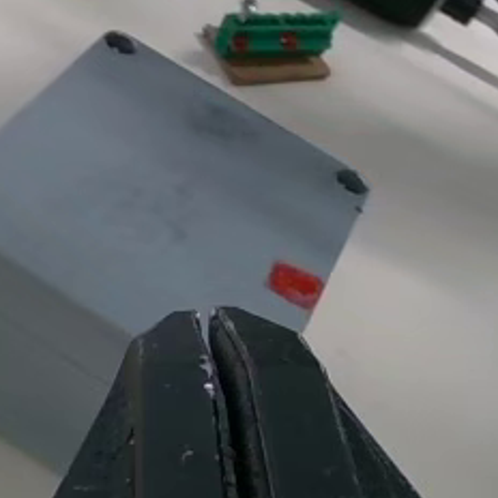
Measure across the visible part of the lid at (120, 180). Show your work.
Real size ≈ 6.6 cm
Endpoints: (15, 117), (311, 294)
Apparent size = √((311 − 15)² + (294 − 117)²) = 345 px
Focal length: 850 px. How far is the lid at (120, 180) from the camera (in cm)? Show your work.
Distance = focal length × real size ÷ apparent size = 850 × 6.6 ÷ 345 = 16.3 cm
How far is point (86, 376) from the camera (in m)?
0.153
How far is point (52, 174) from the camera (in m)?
0.157
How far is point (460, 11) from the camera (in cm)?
33.6
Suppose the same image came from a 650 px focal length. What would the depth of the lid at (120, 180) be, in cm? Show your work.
Distance = focal length × real size ÷ apparent size = 650 × 6.6 ÷ 345 = 12.4 cm
